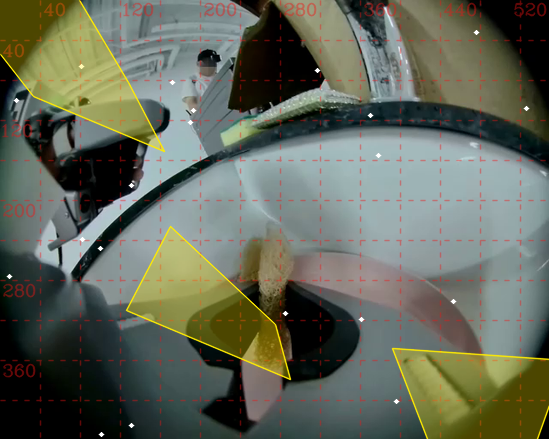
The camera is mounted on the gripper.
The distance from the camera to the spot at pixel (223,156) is 18.2 cm.
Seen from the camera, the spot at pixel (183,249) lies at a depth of 14.9 cm.
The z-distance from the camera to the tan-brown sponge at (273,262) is 9.4 cm.
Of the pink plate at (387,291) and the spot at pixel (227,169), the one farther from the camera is the spot at pixel (227,169).
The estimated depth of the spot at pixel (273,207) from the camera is 18.0 cm.
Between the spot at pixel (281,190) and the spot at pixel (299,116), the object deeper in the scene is the spot at pixel (281,190).
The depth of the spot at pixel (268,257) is 9.5 cm.
